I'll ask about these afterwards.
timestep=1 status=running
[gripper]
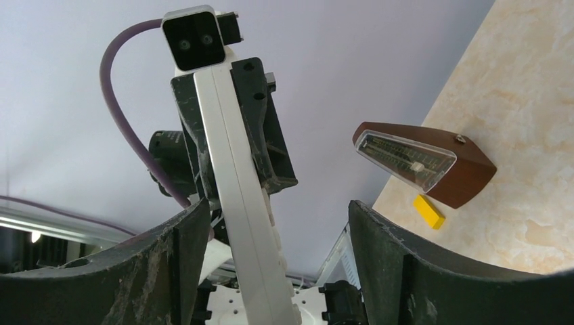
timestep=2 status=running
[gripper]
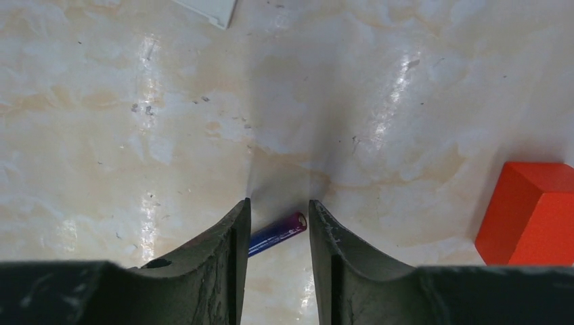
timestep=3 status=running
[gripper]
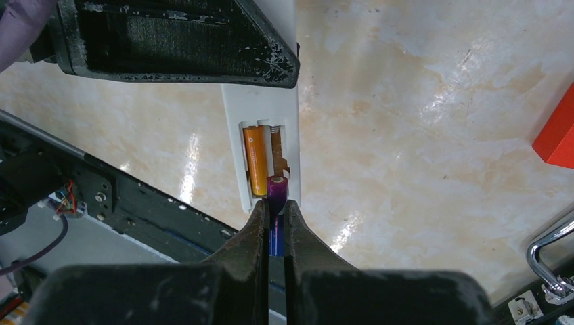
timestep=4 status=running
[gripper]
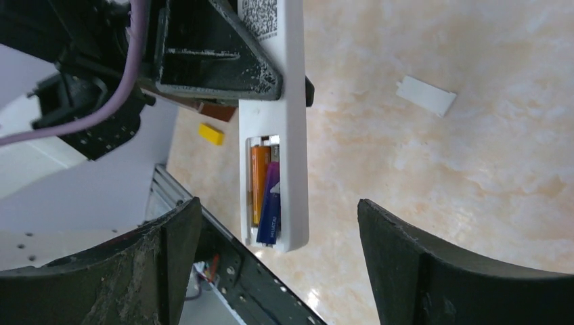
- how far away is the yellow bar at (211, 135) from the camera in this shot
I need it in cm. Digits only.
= 58.3
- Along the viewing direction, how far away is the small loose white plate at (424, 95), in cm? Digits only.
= 32.4
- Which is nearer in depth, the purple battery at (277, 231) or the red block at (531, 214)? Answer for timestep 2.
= red block
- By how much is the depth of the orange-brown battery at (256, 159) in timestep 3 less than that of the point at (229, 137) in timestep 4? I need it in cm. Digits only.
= 41.1
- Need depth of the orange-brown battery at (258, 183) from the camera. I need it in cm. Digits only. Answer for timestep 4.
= 16.0
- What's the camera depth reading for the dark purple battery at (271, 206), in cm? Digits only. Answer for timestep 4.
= 15.1
